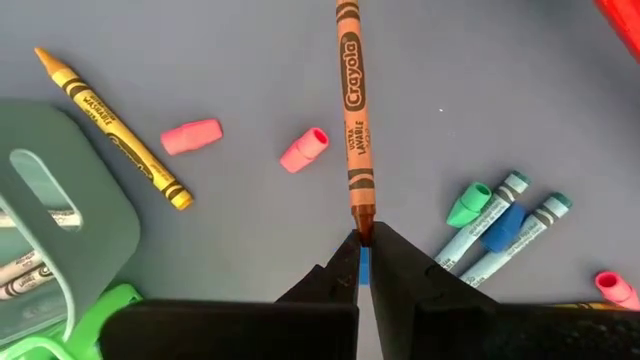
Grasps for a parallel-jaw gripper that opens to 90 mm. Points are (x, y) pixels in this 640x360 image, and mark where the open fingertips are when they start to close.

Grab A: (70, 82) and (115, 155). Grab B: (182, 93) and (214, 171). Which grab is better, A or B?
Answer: B

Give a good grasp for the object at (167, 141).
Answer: [[180, 98], [210, 168]]

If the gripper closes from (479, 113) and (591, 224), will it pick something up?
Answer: No

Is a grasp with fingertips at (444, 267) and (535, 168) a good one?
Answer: No

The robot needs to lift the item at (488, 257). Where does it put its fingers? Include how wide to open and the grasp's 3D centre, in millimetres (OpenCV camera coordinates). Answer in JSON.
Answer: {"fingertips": [[437, 183], [534, 254]], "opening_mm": 63, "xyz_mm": [78, 18, 153]}

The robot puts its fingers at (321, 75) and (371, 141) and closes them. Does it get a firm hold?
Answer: No

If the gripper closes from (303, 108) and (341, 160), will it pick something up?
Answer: Yes

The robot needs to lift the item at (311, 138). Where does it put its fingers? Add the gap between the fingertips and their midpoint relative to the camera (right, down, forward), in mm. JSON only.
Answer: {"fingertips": [[278, 122], [329, 175]], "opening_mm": 33, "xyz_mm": [-8, -15, 147]}

